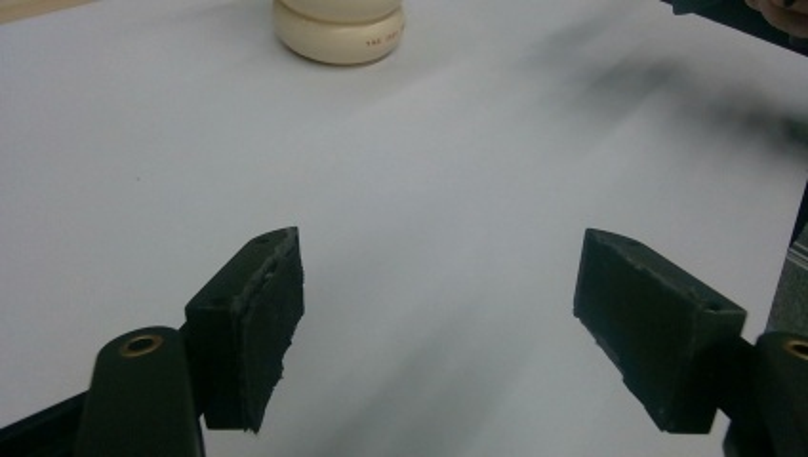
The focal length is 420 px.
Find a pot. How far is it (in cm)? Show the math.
Position in the image: (340, 29)
Edges: (275, 33), (401, 33)
Size in pixels = 401 - 275 = 126 px
True size ≈ 9.4 cm
Distance from the camera = focal length · true size / size in pixels = 420 · 9.4 / 126 = 31.3 cm
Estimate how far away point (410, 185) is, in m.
0.249
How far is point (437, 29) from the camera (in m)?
0.366
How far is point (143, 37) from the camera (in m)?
0.308
